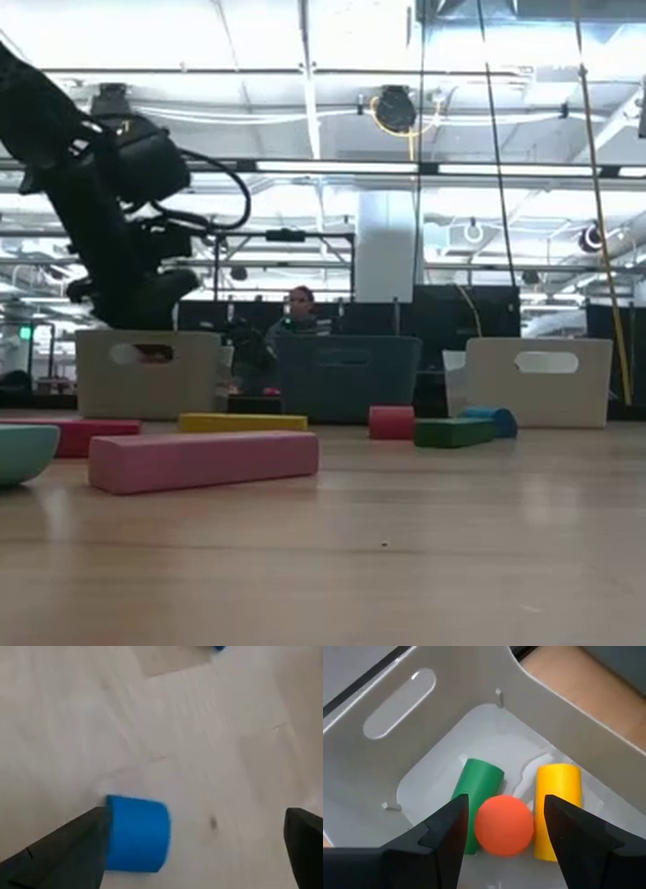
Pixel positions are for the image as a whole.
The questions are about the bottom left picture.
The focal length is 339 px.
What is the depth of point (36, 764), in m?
0.164
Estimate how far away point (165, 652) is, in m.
0.199
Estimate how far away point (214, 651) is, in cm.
21.2
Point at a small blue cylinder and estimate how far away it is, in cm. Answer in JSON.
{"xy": [139, 834], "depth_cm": 15.8}
